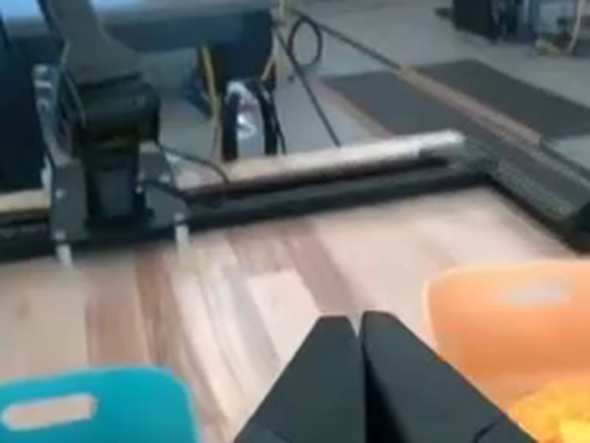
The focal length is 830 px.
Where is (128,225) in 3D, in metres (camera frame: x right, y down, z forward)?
(-0.153, 0.003, 0.749)

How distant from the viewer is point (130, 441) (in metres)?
0.431

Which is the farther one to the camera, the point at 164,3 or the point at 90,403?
the point at 164,3

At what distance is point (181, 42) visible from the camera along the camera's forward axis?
117.2 centimetres

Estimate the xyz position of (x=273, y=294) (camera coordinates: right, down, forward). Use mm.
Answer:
(-18, 58, 656)

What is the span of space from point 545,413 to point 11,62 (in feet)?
2.835

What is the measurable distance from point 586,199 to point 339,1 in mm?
4922

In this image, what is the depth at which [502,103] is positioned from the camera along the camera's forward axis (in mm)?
4049

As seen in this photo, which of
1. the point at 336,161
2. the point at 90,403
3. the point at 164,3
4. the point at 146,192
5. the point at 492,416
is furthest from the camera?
the point at 164,3

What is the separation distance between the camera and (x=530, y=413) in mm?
467

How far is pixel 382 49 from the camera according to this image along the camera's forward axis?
4.998 m

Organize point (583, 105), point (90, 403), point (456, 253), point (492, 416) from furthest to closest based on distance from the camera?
point (583, 105)
point (456, 253)
point (90, 403)
point (492, 416)

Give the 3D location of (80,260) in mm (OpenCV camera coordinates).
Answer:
(-193, 35, 729)

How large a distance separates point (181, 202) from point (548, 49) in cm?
456.0

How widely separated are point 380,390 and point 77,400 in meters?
0.376

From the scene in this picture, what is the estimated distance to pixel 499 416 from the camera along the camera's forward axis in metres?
0.077

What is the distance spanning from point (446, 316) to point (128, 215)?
360mm

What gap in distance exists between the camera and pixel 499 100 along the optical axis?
13.443 ft

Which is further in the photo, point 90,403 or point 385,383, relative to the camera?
point 90,403

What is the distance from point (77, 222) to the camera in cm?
74.9

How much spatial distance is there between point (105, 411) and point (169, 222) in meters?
0.336

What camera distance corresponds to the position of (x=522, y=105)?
3989 millimetres

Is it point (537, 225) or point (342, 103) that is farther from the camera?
point (342, 103)
